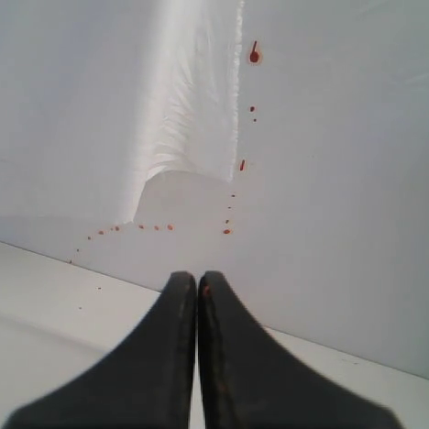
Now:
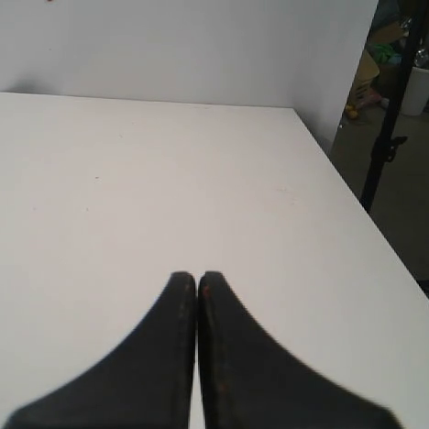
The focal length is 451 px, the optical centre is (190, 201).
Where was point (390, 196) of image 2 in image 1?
out of view
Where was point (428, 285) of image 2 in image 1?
out of view
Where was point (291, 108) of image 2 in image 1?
out of view
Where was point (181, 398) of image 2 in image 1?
on the gripper
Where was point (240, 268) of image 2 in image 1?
out of view
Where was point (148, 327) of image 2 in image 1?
on the gripper
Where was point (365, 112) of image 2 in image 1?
out of view
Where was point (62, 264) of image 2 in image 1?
out of view
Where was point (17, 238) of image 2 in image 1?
out of view
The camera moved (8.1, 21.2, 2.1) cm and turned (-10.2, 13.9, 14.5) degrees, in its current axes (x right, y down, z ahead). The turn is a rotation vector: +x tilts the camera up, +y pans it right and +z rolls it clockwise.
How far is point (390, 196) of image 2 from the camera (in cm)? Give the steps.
In image 1: out of view, so can't triangulate
Estimated depth ≈ 176.3 cm
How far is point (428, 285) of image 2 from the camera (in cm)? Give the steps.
In image 1: out of view, so can't triangulate
Estimated depth ≈ 100.2 cm
